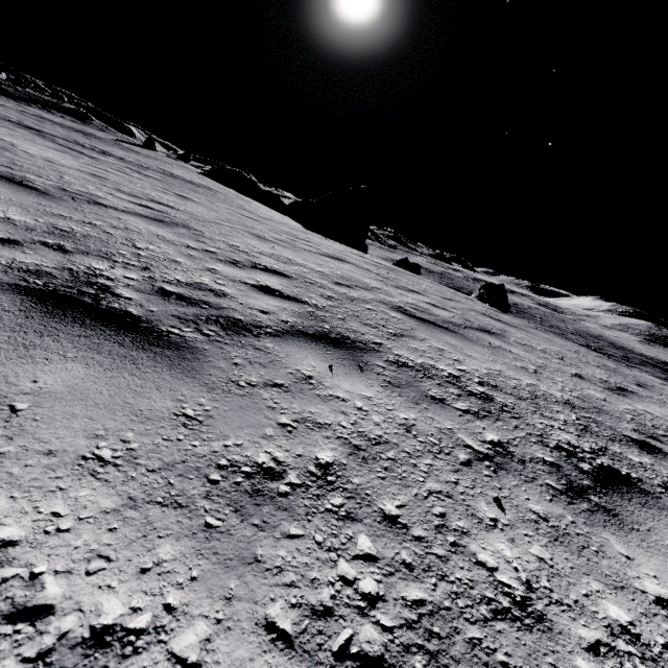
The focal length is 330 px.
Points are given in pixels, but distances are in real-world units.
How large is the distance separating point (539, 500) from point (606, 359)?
848cm

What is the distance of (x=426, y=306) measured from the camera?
638cm

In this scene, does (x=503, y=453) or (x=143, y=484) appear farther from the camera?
(x=503, y=453)

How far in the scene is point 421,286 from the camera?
9227mm

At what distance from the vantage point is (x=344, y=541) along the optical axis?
115 cm

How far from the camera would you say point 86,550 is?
2.86ft

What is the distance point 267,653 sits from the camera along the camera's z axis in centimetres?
80

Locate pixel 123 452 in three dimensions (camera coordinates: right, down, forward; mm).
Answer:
(-745, 420, 1184)

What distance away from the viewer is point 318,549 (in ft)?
3.59

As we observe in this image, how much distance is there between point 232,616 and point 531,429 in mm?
2502

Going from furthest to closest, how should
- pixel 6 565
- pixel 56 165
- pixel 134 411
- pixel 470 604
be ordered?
pixel 56 165 → pixel 134 411 → pixel 470 604 → pixel 6 565

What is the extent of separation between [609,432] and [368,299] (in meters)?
3.24

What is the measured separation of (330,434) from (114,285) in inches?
78.5

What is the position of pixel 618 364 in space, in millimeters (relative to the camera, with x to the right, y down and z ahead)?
(6776, 734, 7957)

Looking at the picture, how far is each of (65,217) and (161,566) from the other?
423 centimetres

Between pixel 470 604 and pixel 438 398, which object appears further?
pixel 438 398

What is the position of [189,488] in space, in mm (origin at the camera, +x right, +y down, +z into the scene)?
(-492, 528, 1138)

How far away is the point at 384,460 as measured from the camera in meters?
1.64

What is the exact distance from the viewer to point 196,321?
2.38 m

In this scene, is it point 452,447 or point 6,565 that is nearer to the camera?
point 6,565

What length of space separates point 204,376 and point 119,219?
3903 millimetres

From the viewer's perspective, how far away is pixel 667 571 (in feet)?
5.15

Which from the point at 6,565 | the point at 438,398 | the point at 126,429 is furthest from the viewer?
the point at 438,398
